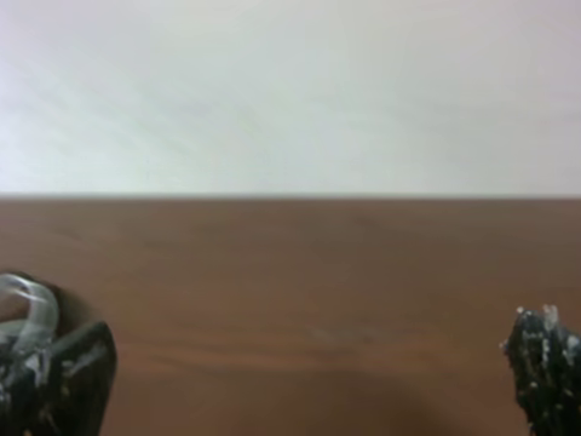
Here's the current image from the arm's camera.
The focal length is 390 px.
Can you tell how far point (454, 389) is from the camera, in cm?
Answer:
That's 30.9 cm.
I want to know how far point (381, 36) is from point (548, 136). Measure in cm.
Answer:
That's roughly 29.9 cm.
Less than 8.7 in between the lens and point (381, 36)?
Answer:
no
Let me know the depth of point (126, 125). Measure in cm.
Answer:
I'd say 59.7 cm.
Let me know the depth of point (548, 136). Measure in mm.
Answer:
Somewhere near 581 mm.
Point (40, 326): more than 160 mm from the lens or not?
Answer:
yes
